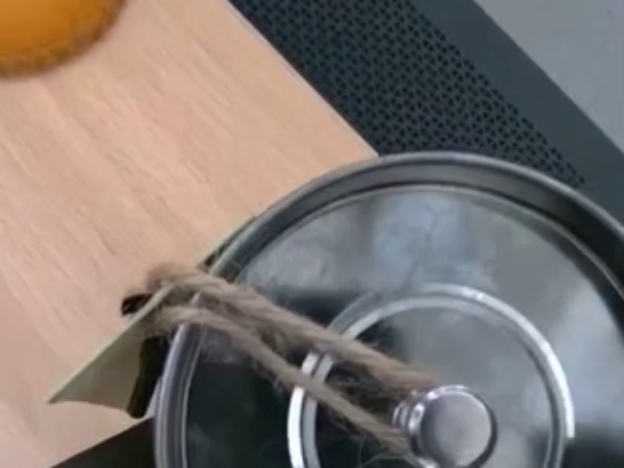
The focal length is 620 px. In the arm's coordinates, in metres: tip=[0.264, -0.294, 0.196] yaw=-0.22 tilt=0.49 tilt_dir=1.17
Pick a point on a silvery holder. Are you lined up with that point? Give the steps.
Silvery holder: pixel (430, 409)
Spot straight below the gripper: (418, 432)
Error right in the image ≈ -0.004 m
Error up in the image ≈ 0.004 m
Image right, in the arm's axes = (cos(yaw), sin(yaw)) = (cos(-0.22), sin(-0.22)) = (0.976, -0.218)
Image up, in the arm's axes = (-sin(yaw), cos(yaw)) = (0.218, 0.976)
Move = error right · image right + error up · image up = -0.004 · (0.976, -0.218) + 0.004 · (0.218, 0.976) = (-0.003, 0.005) m
Goal = tip + move = (0.264, -0.294) + (-0.003, 0.005) = (0.261, -0.289) m
Distance to move = √((-0.003)² + 0.005²) = 0.006 m
Lined up (within 0.02 m)? 0.006 < 0.02, so yes
